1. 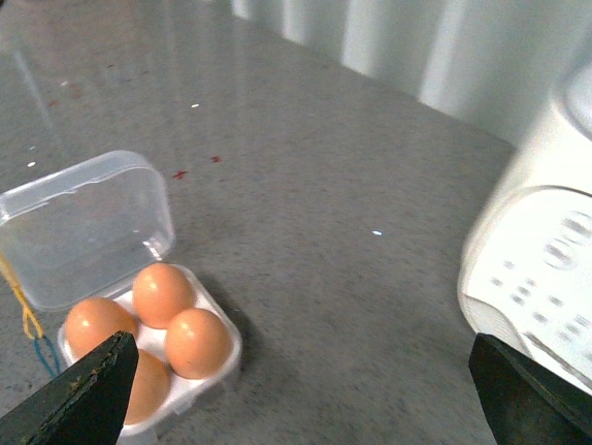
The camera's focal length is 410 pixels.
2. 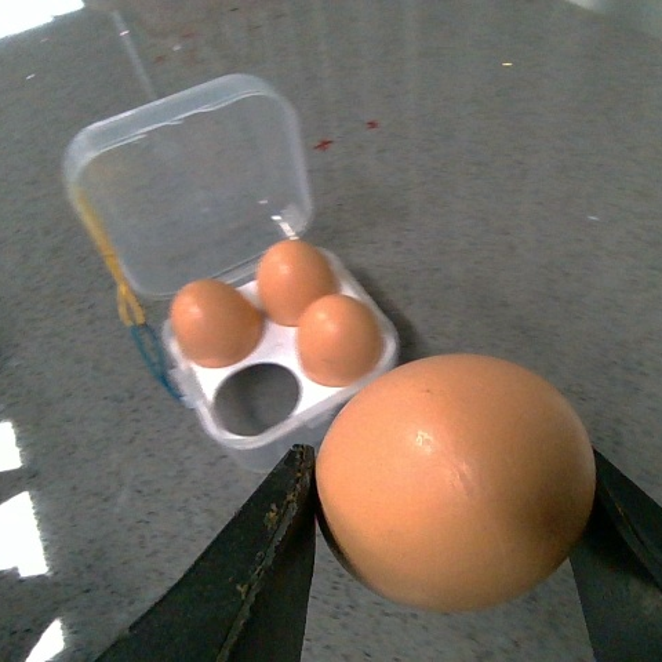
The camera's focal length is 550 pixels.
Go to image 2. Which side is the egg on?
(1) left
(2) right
(2)
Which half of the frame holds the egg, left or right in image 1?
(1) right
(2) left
(2)
